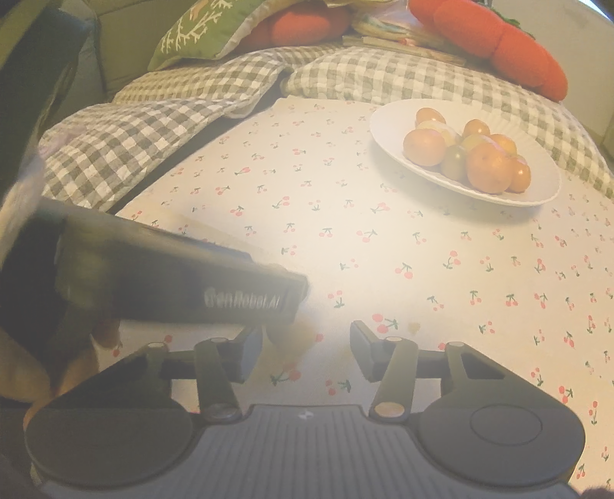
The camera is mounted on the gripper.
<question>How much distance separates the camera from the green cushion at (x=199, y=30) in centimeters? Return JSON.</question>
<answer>{"value_cm": 38.4}</answer>
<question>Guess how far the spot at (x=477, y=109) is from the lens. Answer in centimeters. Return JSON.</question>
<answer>{"value_cm": 28.0}</answer>
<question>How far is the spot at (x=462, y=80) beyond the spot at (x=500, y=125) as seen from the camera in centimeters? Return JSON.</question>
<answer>{"value_cm": 5.1}</answer>
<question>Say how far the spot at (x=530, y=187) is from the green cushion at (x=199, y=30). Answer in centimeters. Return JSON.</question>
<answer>{"value_cm": 58.3}</answer>
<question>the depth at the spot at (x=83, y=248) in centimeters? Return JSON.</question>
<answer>{"value_cm": 5.2}</answer>
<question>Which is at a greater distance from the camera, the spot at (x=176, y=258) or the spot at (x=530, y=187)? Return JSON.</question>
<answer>{"value": "spot at (x=530, y=187)"}</answer>
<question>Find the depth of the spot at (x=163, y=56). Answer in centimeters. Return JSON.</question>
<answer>{"value_cm": 48.1}</answer>
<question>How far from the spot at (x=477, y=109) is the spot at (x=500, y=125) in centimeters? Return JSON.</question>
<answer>{"value_cm": 3.7}</answer>
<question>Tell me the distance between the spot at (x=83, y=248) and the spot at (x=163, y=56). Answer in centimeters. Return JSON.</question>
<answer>{"value_cm": 69.9}</answer>
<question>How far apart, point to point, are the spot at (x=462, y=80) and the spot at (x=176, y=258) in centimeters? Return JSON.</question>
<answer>{"value_cm": 45.3}</answer>
